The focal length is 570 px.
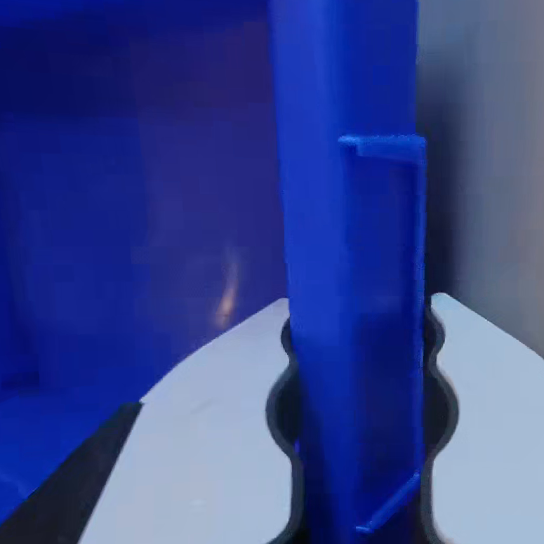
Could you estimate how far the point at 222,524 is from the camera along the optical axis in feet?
0.233

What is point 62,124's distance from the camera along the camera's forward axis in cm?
27.1

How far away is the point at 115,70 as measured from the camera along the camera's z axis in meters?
0.233

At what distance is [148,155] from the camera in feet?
0.744

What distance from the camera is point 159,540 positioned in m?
0.070

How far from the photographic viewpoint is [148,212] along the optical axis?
23.3 cm
